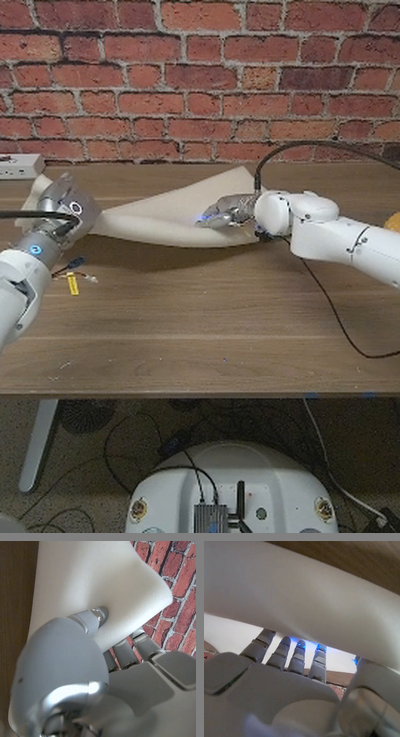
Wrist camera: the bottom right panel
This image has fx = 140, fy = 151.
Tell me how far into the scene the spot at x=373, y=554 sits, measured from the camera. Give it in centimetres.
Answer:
roughly 10.4 centimetres
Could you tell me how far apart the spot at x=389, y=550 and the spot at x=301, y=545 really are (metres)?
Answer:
roughly 0.065 metres
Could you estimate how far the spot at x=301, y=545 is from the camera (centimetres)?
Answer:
roughly 10.4 centimetres
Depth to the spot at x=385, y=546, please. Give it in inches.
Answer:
roughly 3.9 inches
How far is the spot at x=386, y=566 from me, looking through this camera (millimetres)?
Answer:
roughly 110 millimetres
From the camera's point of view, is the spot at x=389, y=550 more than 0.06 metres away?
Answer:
yes
